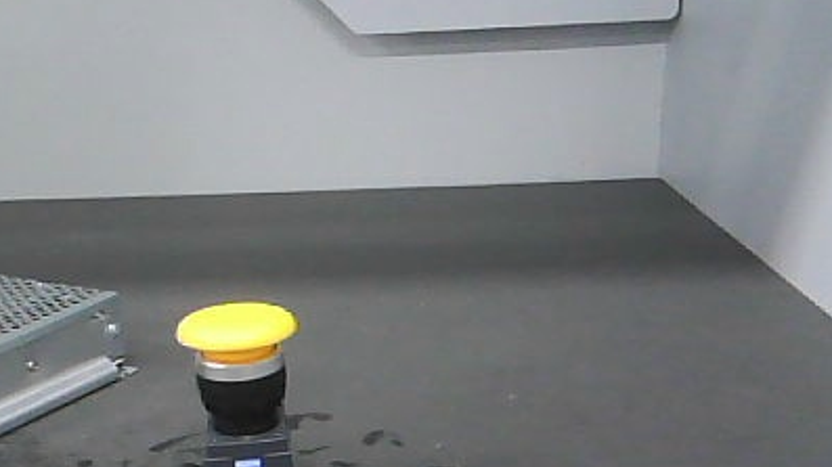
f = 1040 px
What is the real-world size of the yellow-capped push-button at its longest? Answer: It measures roughly 1.5 inches.
